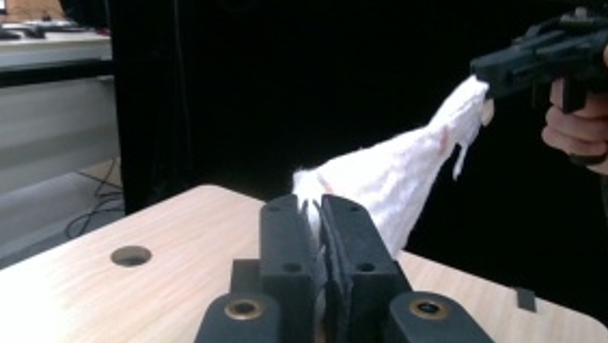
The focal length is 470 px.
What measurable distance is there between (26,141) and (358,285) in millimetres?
1712

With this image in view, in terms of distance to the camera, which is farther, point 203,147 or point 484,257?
point 203,147

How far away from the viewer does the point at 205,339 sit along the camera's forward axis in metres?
0.061

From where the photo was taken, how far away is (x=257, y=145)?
4.440 feet

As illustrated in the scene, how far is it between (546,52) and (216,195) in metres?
0.541

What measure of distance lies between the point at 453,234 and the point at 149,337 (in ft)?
2.861

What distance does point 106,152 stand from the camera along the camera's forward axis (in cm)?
180.2

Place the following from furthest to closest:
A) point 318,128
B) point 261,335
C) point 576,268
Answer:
point 318,128 > point 576,268 > point 261,335

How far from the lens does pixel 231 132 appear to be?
138.1cm

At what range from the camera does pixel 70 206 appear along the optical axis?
192.4 cm

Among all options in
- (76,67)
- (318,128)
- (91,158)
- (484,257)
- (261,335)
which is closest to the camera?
(261,335)

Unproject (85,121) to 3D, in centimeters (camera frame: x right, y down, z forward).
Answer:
(-81.1, -18.4, 167.8)

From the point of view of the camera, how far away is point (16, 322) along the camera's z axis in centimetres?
42.2

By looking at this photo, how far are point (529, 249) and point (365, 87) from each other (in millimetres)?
526

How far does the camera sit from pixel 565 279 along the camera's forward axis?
105.9 centimetres

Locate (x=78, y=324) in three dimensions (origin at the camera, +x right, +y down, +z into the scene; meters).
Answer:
(-0.222, 0.151, 0.432)

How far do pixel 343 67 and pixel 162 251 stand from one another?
2.469 ft

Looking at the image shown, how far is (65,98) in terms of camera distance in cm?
158.5

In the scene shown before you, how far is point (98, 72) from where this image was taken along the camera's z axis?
147.7 cm

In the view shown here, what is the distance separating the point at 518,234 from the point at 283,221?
110.3 cm

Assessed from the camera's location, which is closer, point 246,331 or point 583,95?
point 246,331

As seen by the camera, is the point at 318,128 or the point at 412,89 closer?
the point at 412,89

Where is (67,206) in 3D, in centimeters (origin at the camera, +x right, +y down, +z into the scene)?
(-101.8, 14.7, 192.2)
